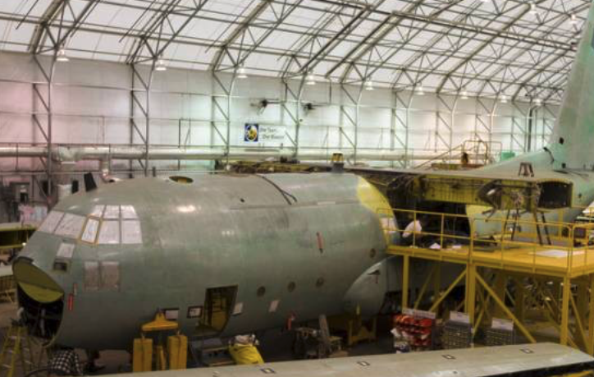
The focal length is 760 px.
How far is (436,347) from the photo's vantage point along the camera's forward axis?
21.7 metres

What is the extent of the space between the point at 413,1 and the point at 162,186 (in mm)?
32946

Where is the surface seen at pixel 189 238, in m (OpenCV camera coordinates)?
(-2.58, 1.21, 18.24)

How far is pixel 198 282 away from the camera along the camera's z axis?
18154 mm

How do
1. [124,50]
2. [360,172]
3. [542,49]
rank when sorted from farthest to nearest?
[542,49]
[124,50]
[360,172]

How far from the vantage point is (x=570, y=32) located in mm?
61270

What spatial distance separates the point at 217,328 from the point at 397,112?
45.0m

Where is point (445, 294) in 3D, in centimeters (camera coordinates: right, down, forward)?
(445, 318, 2253)

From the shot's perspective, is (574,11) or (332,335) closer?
(332,335)

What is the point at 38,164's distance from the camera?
40.9m

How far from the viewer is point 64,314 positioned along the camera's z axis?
55.6 feet

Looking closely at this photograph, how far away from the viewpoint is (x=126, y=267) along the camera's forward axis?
17.2 metres

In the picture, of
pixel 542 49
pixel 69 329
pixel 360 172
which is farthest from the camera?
pixel 542 49

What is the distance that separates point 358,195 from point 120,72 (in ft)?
82.6

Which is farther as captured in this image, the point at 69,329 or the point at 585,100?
the point at 585,100

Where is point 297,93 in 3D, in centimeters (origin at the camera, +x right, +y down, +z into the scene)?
(3, -674, 5373)

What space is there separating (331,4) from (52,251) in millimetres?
31926

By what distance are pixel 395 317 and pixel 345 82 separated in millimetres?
35865

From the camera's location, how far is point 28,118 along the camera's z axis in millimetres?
40478

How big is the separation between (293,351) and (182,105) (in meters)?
27.7

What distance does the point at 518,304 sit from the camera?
24411 millimetres

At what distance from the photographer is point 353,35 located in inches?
2015

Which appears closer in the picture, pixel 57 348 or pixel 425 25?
pixel 57 348
